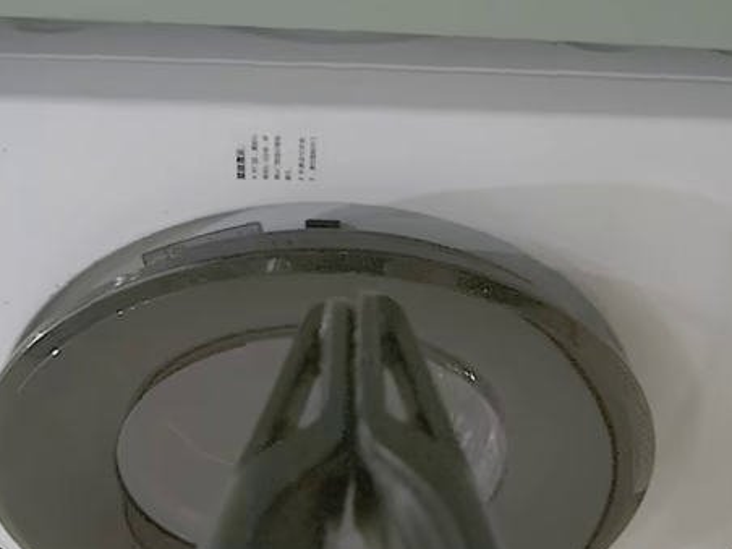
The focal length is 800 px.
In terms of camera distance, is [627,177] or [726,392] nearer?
[627,177]

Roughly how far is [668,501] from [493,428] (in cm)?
20.5

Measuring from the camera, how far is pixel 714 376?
0.591m

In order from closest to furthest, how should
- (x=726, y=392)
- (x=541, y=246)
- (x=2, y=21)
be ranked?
(x=2, y=21) < (x=541, y=246) < (x=726, y=392)

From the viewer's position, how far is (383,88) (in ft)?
1.412

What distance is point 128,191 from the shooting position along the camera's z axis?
0.444 meters

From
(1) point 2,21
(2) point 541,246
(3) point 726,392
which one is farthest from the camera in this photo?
(3) point 726,392

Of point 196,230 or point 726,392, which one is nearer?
point 196,230

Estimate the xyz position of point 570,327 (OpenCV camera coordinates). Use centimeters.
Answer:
(12.4, 3.2, 48.9)

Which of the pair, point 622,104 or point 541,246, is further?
point 541,246

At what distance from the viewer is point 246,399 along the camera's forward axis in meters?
0.577

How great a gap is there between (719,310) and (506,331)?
0.542ft

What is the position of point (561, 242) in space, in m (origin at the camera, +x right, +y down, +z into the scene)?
(0.121, -0.020, 0.496)

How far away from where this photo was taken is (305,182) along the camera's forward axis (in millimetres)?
448

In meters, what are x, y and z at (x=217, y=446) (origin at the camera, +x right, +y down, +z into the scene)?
(-0.113, 0.130, 0.614)

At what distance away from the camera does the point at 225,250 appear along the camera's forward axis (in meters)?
0.449

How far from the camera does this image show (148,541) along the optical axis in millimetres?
667

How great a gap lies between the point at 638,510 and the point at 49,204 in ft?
1.752

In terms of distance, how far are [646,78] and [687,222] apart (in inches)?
3.90

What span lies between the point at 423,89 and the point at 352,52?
1.82 inches

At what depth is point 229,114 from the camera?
1.370 feet

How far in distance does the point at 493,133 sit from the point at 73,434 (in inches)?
13.81

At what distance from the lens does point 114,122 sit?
1.361 feet
